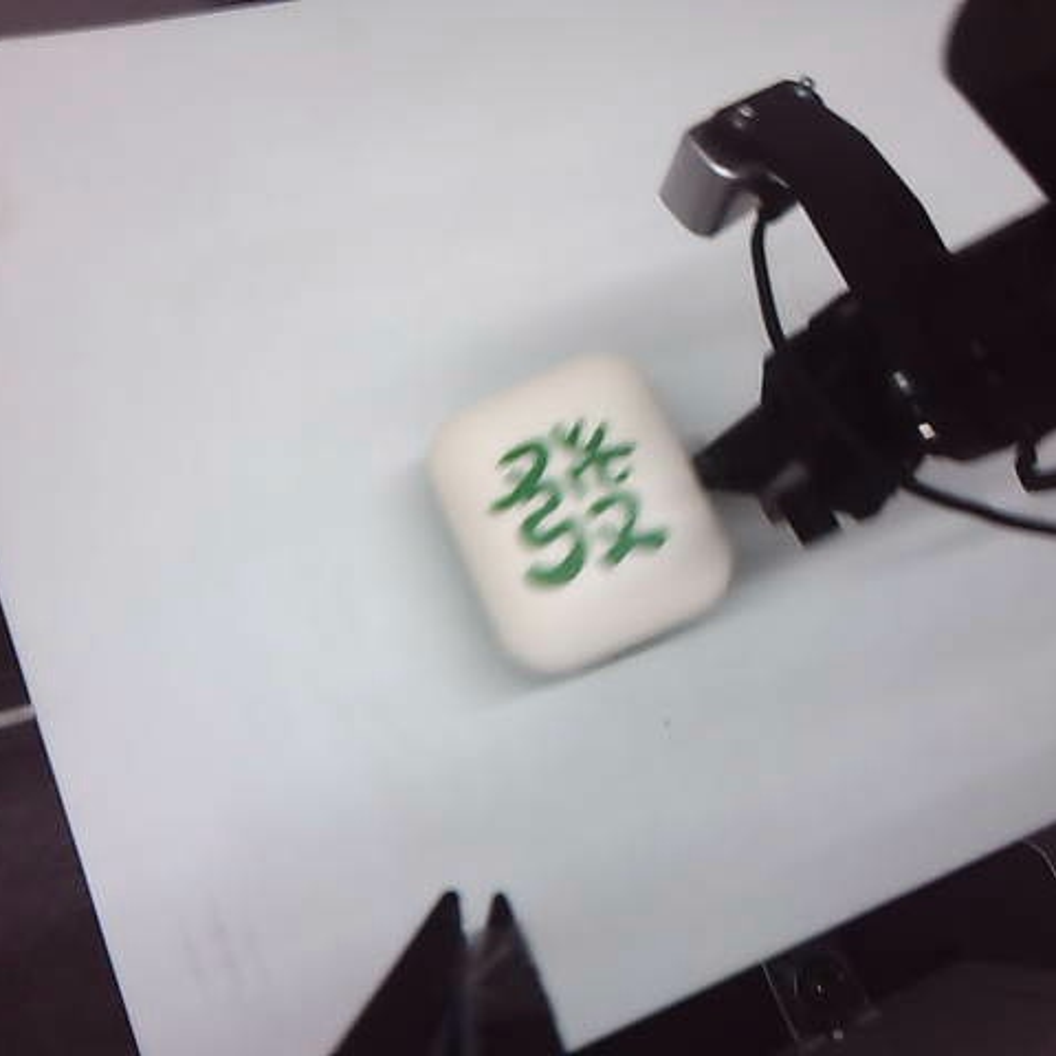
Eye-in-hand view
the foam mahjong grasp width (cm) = 9
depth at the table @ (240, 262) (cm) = 41
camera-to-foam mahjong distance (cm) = 33
